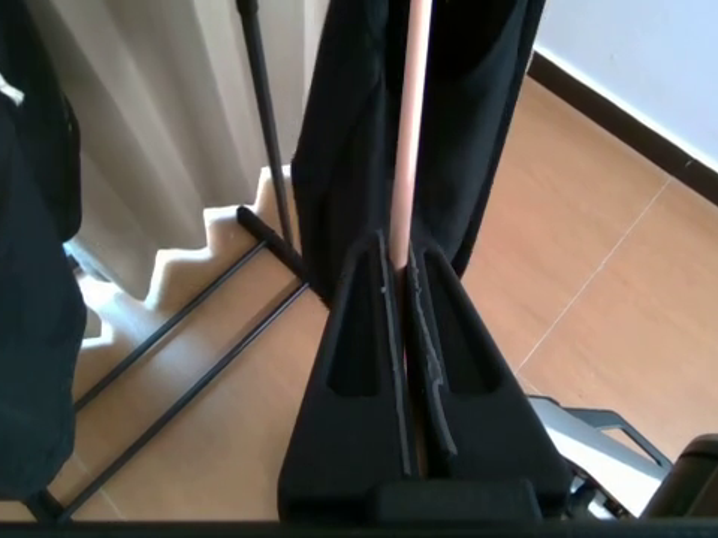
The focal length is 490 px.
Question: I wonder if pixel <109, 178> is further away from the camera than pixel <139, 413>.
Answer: no

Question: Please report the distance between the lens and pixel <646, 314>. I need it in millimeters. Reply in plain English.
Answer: Pixel <646, 314> sits about 1267 mm away.

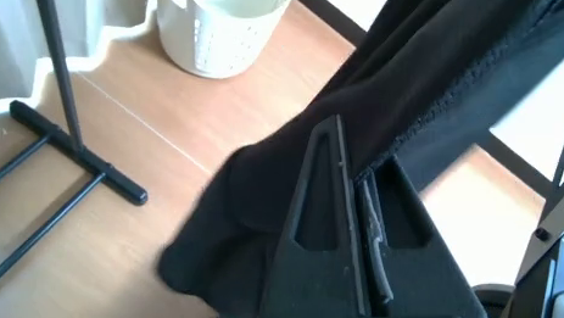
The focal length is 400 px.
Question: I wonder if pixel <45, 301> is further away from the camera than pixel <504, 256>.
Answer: no

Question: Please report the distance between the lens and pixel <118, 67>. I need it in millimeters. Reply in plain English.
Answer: Pixel <118, 67> sits about 1207 mm away.

